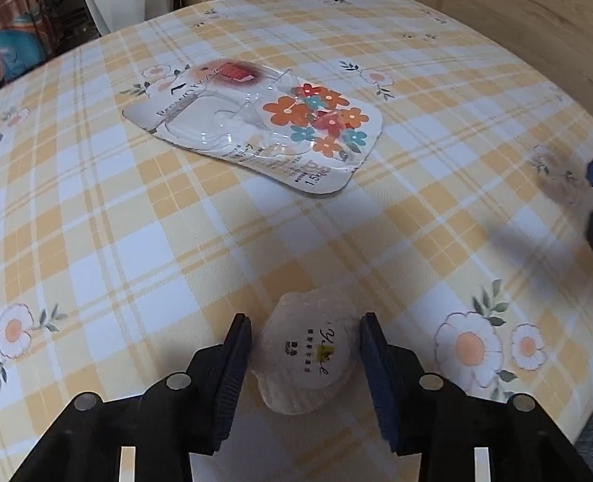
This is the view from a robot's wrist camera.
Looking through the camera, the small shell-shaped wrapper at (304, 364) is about 0.11 m away.
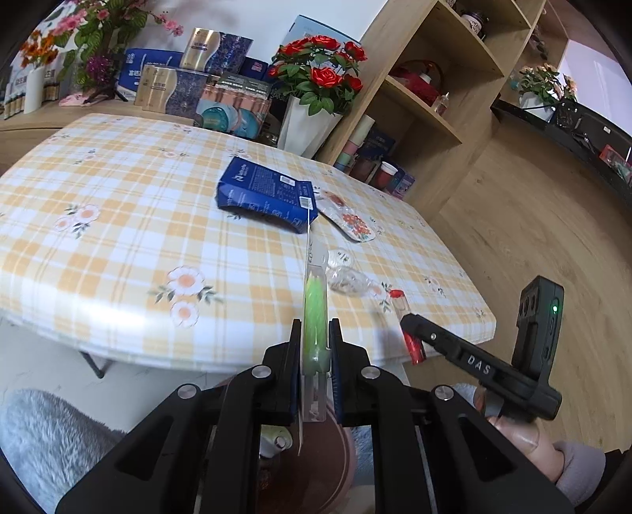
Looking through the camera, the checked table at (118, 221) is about 0.22 m away.
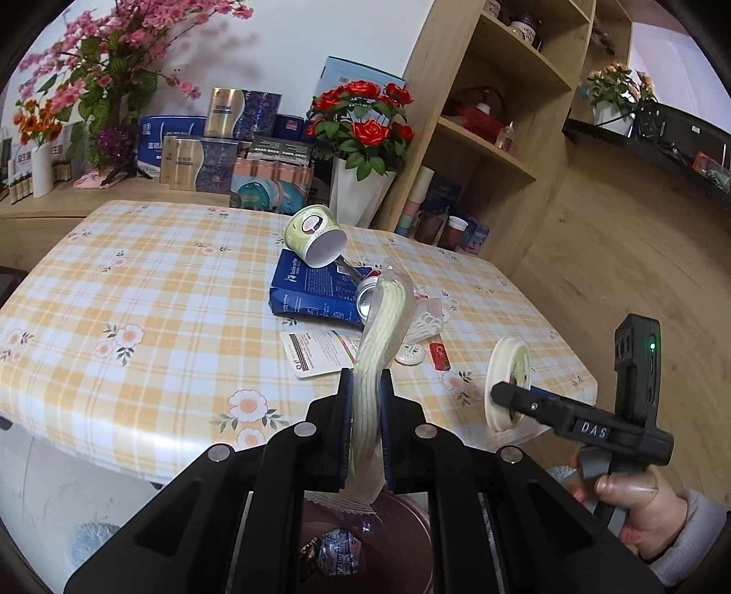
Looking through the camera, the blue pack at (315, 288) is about 0.37 m away.
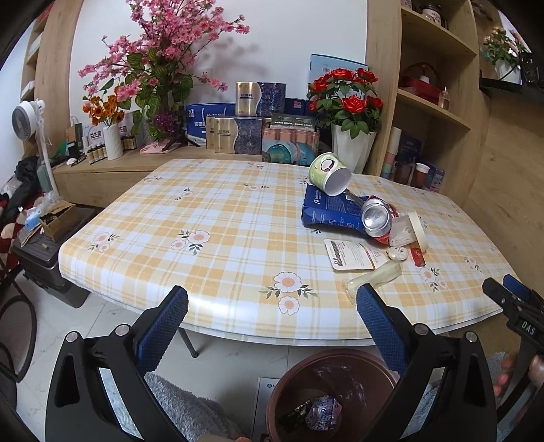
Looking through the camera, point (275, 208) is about 0.45 m away.
